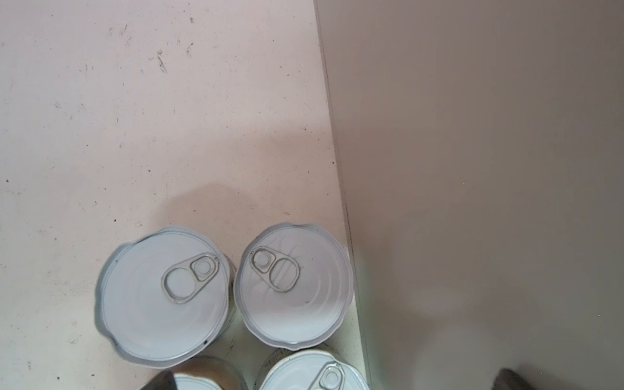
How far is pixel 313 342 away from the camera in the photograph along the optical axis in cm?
19.1

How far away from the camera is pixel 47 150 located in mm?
267

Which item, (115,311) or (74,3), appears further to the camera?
(74,3)

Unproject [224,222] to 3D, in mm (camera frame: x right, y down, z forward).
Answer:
(-70, 21, 267)

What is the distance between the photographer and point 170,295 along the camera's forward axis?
0.189m

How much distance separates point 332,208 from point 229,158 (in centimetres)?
9.8

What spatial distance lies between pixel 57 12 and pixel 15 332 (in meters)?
0.249

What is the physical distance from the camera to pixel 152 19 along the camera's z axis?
1.028ft

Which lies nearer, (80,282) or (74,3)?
(80,282)

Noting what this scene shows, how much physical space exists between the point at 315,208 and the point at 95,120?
0.634ft

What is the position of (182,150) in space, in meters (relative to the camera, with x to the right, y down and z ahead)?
(-0.108, -0.034, 0.281)

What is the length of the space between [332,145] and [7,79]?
0.883ft

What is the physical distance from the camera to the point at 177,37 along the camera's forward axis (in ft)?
1.021

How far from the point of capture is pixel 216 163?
0.921ft

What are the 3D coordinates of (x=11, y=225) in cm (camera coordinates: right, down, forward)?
(-21.8, 2.2, 24.8)

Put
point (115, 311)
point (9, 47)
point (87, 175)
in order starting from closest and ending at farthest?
1. point (115, 311)
2. point (87, 175)
3. point (9, 47)

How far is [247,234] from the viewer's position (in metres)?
0.266

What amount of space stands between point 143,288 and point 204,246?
0.039 meters

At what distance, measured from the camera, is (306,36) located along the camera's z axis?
0.331 meters

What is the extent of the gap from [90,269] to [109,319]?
81 mm

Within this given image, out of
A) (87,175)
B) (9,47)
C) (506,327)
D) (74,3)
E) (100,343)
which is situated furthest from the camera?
(74,3)

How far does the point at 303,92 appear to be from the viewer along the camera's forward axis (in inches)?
12.29

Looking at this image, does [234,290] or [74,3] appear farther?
[74,3]
